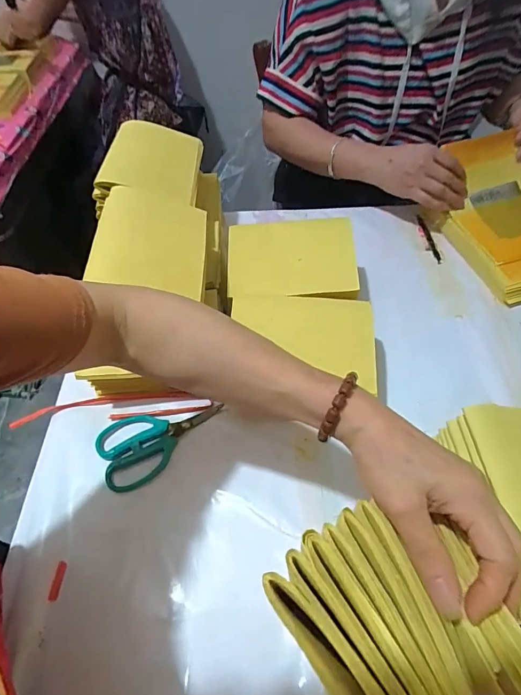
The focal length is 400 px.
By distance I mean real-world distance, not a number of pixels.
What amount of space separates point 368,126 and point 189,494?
71.1cm

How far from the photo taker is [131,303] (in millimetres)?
284

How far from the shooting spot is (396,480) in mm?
231

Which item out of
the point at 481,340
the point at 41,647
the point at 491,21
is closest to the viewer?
the point at 41,647

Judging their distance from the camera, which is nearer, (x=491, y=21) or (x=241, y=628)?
(x=241, y=628)

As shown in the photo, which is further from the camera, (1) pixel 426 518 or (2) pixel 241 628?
(2) pixel 241 628

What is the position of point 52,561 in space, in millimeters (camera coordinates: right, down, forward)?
(-208, 214, 395)

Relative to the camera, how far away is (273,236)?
1.713 feet

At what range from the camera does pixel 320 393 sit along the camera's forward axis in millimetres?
260

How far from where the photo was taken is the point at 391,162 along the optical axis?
0.630 meters

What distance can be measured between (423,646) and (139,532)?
0.295 metres

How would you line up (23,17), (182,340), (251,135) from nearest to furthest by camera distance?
(182,340) < (251,135) < (23,17)

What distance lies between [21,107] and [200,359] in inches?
55.23

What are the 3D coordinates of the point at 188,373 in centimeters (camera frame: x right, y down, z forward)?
(-5.3, 1.9, 28.7)

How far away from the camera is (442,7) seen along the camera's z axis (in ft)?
2.131

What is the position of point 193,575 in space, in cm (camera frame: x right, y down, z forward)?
(-6.7, 22.9, 39.9)

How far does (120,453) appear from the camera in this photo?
45.1 centimetres

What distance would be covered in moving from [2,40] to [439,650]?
194.7 cm

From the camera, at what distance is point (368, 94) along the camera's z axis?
705mm

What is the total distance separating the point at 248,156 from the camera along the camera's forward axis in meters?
1.049

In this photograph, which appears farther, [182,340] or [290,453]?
[290,453]

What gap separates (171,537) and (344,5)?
79.3cm

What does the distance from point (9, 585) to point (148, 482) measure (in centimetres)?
15.4
